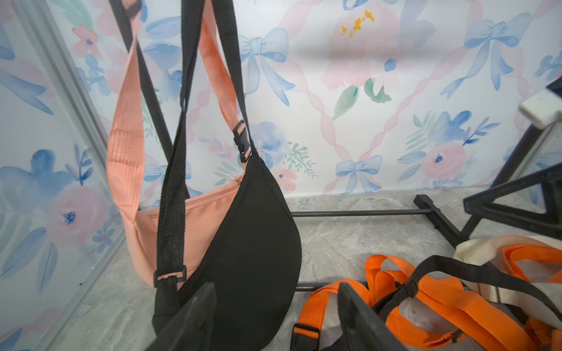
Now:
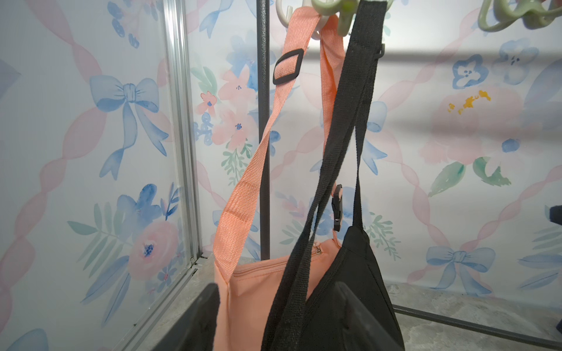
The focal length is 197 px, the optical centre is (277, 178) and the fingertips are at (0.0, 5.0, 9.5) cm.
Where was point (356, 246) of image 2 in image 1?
[255, 171]
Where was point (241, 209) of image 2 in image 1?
[126, 156]
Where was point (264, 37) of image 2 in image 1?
out of view
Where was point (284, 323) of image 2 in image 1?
[165, 235]
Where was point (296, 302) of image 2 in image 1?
[175, 219]
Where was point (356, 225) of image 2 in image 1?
[253, 153]
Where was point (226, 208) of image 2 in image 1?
[109, 157]
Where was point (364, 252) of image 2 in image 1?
[262, 174]
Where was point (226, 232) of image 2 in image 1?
[118, 180]
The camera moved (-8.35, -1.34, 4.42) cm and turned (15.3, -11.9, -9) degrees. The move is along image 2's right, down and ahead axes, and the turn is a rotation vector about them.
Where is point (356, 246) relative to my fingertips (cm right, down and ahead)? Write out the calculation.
In image 1: (255, 171)
Lens distortion: small
Without the rotation = (255, 171) rotated by (-15.3, 11.9, 9) degrees = (293, 224)
Shift in x = 293 - 356 = -63 px
Pixels from centre = 293 - 277 = 16 px
Depth = (focal length * move right - pixels from centre * move ahead) / shift = (197 * (-8.35) - 16 * 4.42) / (-63) = (-1644.95 - 70.72) / (-63) = -1715.67 / (-63) = 27.2 cm
Right of the camera: about 11.0 cm
Down from the camera: about 8.8 cm
From the fingertips = (right, down, depth) - fingertips = (11.0, 8.8, 27.2) - (0.0, 5.0, 9.5) = (11.0, 3.8, 17.7) cm
Would closing now pinch that exact spot? no
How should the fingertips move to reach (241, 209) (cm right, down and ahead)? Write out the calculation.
In image 1: (126, 156)
Lens distortion: small
Without the rotation = (126, 156) rotated by (-15.3, 11.9, 9) degrees = (184, 191)
Shift in x = 184 - 241 = -57 px
Pixels from centre = 184 - 277 = -93 px
Depth = (focal length * move right - pixels from centre * move ahead) / shift = (197 * (-8.35) - (-93) * 4.42) / (-57) = (-1644.95 - (-411.06)) / (-57) = -1233.89 / (-57) = 21.6 cm
Right of the camera: about -3.9 cm
Down from the camera: about 3.2 cm
From the fingertips = (right, down, depth) - fingertips = (-3.9, 3.2, 21.6) - (0.0, 5.0, 9.5) = (-3.9, -1.8, 12.1) cm
Would closing now pinch that exact spot? no
